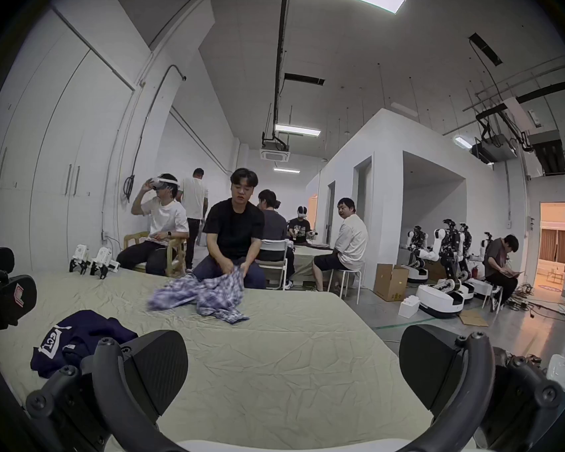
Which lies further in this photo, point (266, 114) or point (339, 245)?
point (266, 114)

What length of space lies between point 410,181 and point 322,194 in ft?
9.795

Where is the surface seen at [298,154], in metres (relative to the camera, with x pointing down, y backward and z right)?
(-3.520, -8.915, 0.767)

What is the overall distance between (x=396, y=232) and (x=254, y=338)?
277.2 cm

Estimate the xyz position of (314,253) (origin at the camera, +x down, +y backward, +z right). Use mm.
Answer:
(418, -2784, 486)

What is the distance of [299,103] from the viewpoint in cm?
603.4

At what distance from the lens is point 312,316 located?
78.7cm

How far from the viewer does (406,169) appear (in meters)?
3.359

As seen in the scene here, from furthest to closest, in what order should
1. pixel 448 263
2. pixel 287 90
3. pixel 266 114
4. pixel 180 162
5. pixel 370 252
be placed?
pixel 266 114 > pixel 287 90 > pixel 180 162 > pixel 370 252 > pixel 448 263

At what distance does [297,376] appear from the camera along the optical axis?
1.311ft

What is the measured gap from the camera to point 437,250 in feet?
5.649

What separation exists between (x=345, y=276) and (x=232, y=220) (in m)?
1.468

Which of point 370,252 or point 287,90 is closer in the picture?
point 370,252

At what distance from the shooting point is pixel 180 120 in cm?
385.8

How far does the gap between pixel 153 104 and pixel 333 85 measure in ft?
17.051

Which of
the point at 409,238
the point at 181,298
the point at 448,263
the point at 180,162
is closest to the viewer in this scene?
the point at 181,298

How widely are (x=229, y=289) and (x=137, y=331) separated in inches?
21.06

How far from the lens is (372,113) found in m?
5.670

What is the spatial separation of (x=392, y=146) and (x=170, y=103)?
3699 millimetres

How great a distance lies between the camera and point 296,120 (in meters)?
7.177

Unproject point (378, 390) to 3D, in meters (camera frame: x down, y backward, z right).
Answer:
(0.422, -0.318, 0.244)

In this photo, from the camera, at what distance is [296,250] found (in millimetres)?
2979
